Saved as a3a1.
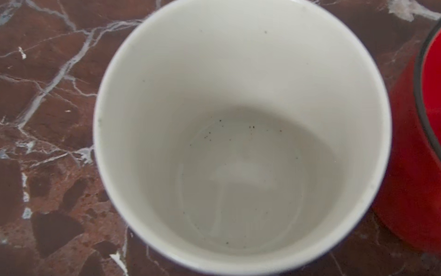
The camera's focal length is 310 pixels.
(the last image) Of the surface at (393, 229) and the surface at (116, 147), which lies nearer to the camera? the surface at (116, 147)
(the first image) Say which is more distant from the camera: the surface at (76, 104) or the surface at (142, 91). the surface at (76, 104)
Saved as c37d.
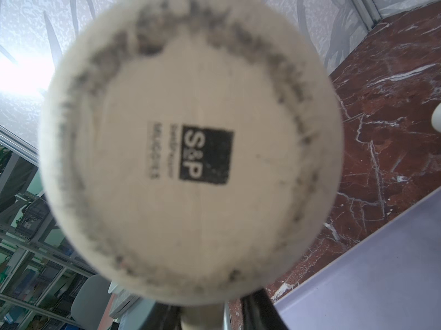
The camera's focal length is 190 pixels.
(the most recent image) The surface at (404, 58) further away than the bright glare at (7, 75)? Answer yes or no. no
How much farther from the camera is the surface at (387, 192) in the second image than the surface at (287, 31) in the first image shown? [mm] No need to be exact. 162 millimetres
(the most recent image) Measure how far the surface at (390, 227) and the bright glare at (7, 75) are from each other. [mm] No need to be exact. 959 millimetres
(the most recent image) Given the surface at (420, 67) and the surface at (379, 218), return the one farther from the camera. the surface at (420, 67)
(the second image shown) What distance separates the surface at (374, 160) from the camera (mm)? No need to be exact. 316 millimetres
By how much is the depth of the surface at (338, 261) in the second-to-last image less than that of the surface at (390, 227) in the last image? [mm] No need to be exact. 74 millimetres
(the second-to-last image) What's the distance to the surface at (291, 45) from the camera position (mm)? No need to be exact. 116 millimetres
